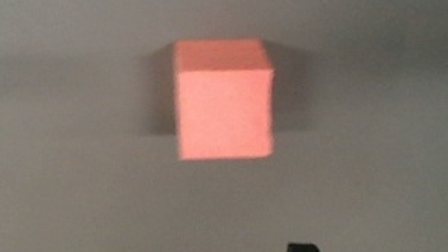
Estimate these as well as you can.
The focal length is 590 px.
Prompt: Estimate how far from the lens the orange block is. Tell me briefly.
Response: The orange block sits about 370 mm away.

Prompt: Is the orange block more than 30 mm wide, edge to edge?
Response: yep

